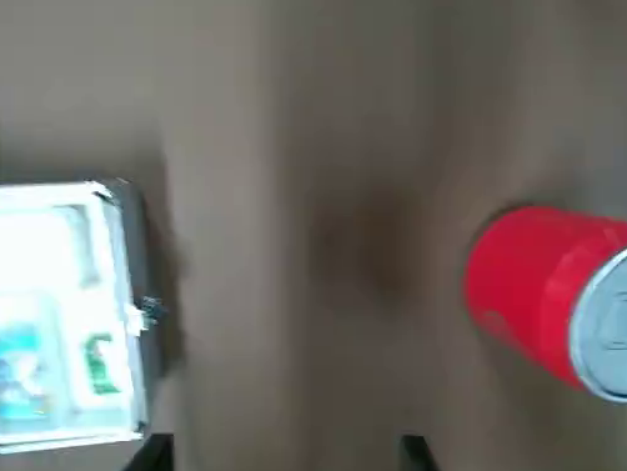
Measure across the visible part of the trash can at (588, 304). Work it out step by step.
Real size ≈ 16.9 cm
Edges: (575, 385), (604, 217)
Apparent size = √((604 − 575)² + (385 − 217)²) = 170 px
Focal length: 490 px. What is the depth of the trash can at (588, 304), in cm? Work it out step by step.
Depth = focal length × real size ÷ apparent size = 490 × 16.9 ÷ 170 = 48.7 cm
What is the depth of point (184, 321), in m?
0.585
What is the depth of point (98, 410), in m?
0.492
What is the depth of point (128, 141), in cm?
52.3
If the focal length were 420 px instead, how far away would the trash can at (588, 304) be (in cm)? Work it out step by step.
Depth = focal length × real size ÷ apparent size = 420 × 16.9 ÷ 170 = 41.8 cm
